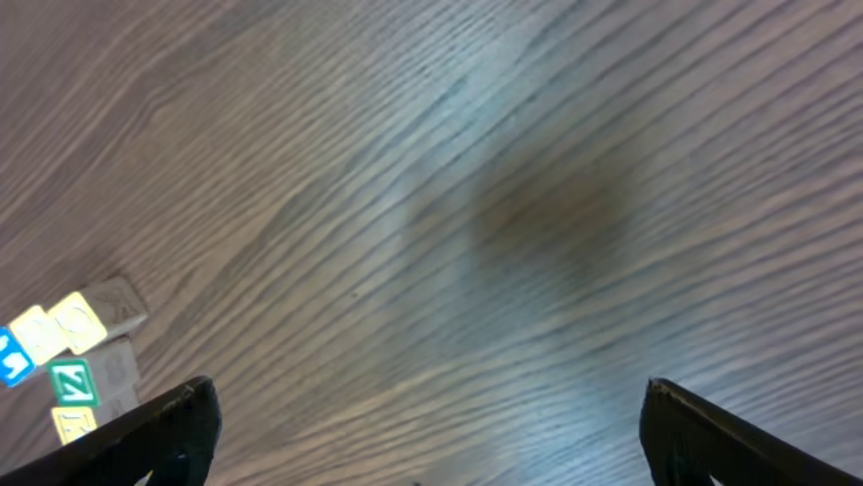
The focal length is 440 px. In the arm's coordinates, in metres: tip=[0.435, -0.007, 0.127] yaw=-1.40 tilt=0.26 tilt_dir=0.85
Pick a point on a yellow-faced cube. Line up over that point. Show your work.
Yellow-faced cube: pixel (37, 331)
Where the gripper would land: (472, 250)
Offset right in the picture ≈ -0.251 m
Offset up in the picture ≈ -0.053 m
Picture right, in the arm's axes = (cos(yaw), sin(yaw)) = (cos(-1.40), sin(-1.40)) = (0.170, -0.985)
Picture up, in the arm's axes = (-sin(yaw), cos(yaw)) = (0.985, 0.170)
Move = offset right * picture right + offset up * picture up = -0.251 * (0.170, -0.985) + (-0.053) * (0.985, 0.170) = (-0.095, 0.238) m
Goal = tip + move = (0.435, -0.007) + (-0.095, 0.238) = (0.340, 0.231) m
Distance to move = sqrt((-0.095)^2 + 0.238^2) = 0.256 m
Lined up before moving (within 0.02 m)? 0.256 >= 0.02, so no
